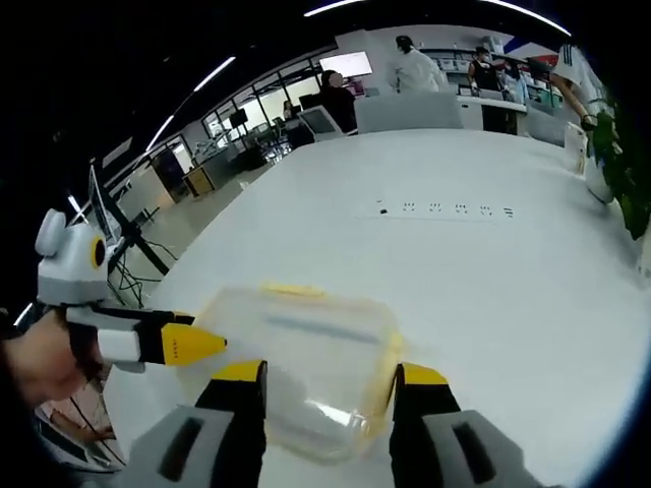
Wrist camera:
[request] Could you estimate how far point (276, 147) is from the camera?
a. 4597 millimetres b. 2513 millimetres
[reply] a
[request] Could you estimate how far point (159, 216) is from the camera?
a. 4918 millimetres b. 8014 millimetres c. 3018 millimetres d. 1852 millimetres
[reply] a
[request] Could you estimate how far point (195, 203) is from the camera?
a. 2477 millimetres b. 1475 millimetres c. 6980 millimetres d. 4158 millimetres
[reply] d
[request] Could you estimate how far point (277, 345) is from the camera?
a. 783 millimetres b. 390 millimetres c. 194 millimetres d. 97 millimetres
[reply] c
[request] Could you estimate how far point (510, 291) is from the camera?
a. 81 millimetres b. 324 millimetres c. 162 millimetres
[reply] c
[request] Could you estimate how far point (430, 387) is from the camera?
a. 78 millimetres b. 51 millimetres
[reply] a
